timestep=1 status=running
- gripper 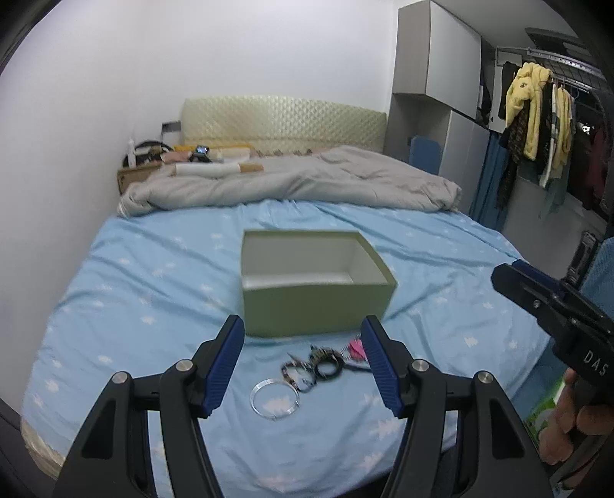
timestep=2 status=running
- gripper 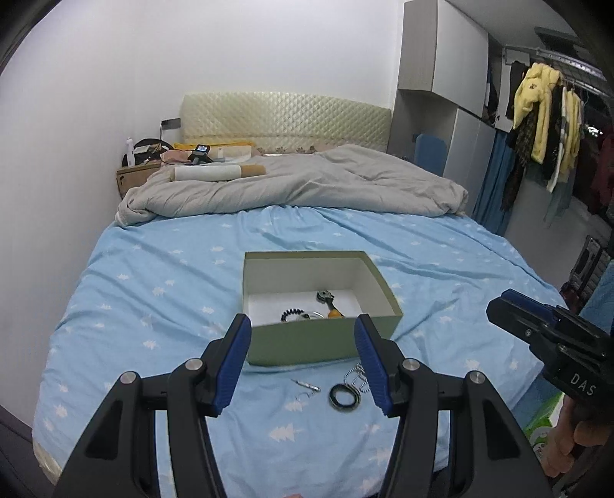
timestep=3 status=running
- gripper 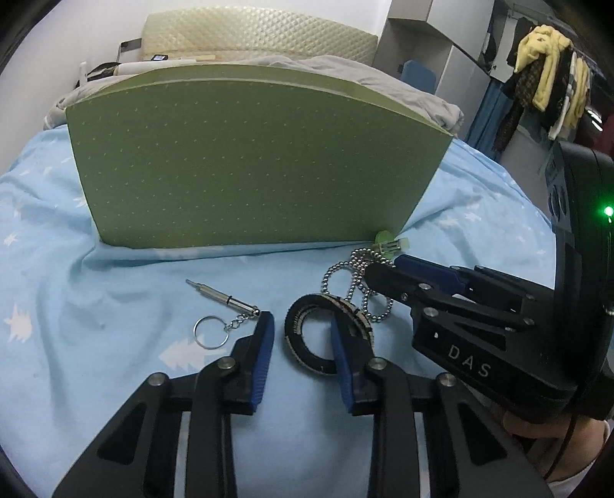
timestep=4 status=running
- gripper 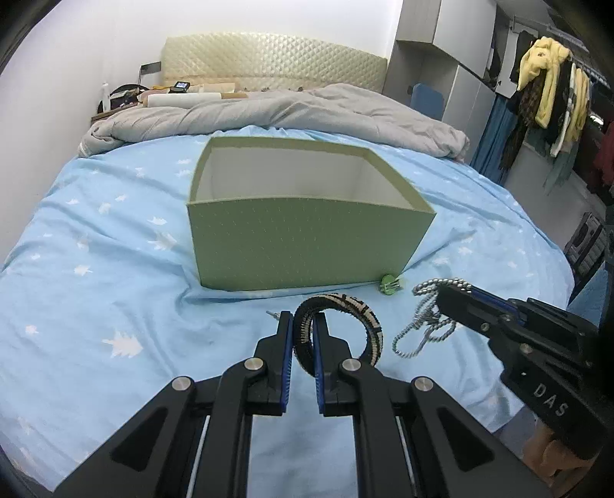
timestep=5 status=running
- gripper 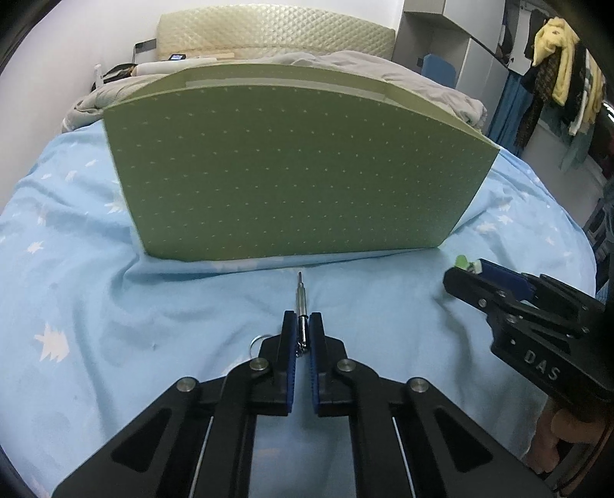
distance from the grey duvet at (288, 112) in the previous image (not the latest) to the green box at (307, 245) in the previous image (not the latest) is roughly 638 millimeters
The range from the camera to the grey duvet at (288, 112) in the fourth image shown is 659 millimeters.
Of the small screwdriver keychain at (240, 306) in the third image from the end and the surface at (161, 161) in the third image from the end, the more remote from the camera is the small screwdriver keychain at (240, 306) in the third image from the end.
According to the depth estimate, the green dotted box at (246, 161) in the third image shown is 116 millimeters from the camera.
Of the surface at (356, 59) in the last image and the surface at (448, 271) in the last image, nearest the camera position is the surface at (448, 271) in the last image.
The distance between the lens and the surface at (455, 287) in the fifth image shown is 130 millimeters.
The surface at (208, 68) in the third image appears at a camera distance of 179 millimeters.
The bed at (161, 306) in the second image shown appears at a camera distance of 421 millimeters.
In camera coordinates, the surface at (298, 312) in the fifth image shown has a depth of 132 millimeters.
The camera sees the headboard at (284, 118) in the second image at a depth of 1620 millimeters.
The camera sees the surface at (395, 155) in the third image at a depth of 133 millimeters.
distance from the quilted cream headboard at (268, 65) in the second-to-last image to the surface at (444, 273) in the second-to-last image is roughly 1772 millimeters
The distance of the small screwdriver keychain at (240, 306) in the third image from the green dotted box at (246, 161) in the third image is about 79 millimeters.
